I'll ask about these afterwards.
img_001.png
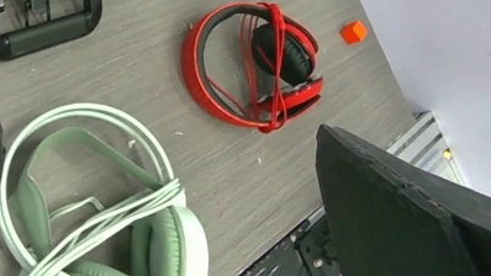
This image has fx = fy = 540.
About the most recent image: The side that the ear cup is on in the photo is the left.
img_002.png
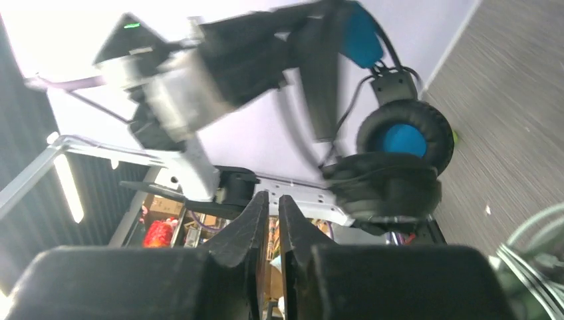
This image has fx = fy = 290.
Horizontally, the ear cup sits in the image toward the right.
